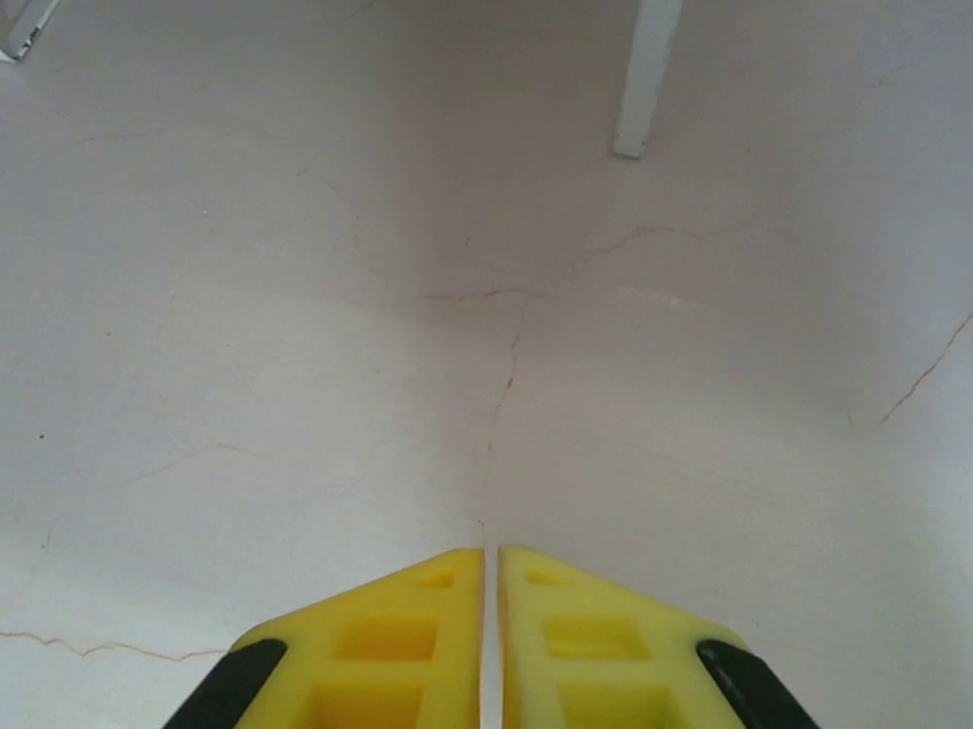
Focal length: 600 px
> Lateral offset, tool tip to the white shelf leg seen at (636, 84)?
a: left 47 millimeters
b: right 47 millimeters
b
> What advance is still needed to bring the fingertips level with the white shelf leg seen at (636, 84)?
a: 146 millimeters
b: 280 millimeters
a
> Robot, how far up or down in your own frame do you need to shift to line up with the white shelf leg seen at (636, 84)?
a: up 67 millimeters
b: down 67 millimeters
a
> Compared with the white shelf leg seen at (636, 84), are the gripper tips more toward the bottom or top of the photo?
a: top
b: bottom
b
